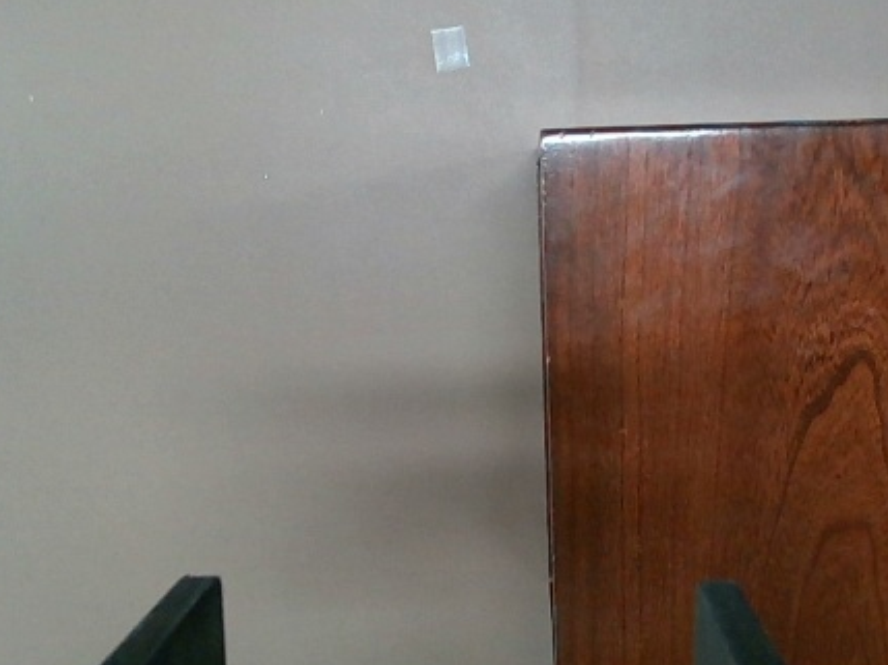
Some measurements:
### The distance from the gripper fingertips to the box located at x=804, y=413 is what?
roughly 11.3in

